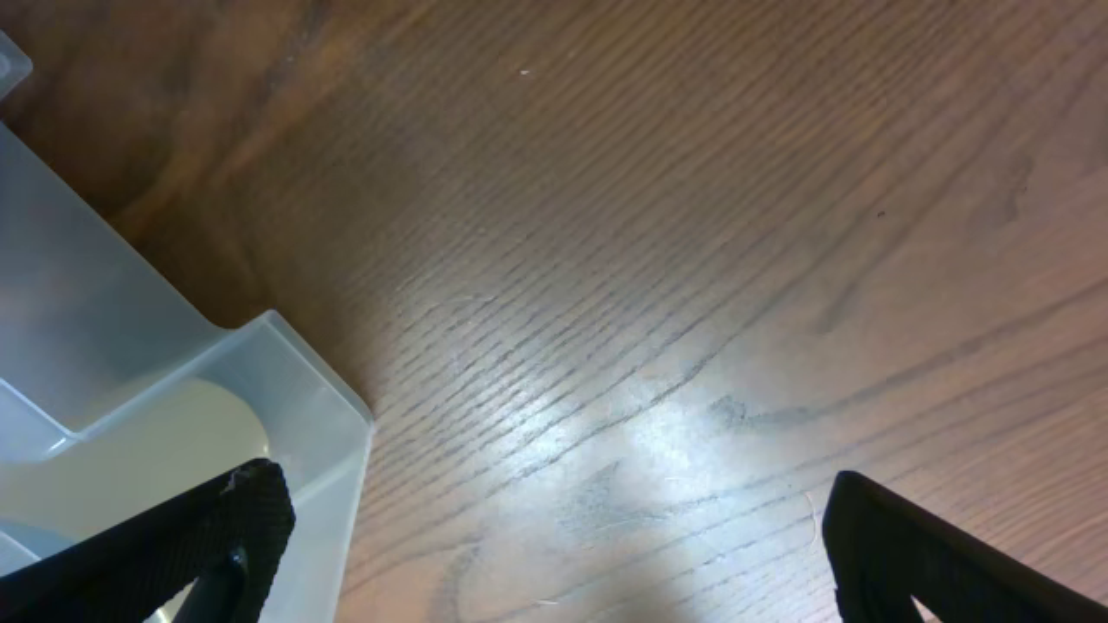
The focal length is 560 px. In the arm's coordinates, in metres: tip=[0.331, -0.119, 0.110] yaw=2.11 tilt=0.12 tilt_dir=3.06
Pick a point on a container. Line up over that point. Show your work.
Container: pixel (109, 345)
Where the gripper would land: (527, 294)
Gap right in the image: about -0.157 m
Gap up in the image: about -0.018 m
Image right, in the arm's axes = (cos(yaw), sin(yaw)) = (cos(2.11), sin(2.11)) = (-0.513, 0.858)
Image up, in the arm's axes = (-sin(yaw), cos(yaw)) = (-0.858, -0.513)
Move = gap right * image right + gap up * image up = -0.157 * (-0.513, 0.858) + (-0.018) * (-0.858, -0.513) = (0.096, -0.125) m
New position = tip + move = (0.331, -0.119) + (0.096, -0.125) = (0.427, -0.244) m
Length of the move = sqrt(0.096^2 + (-0.125)^2) = 0.158 m
Lined up before moving (within 0.02 m)? 0.158 >= 0.02, so no
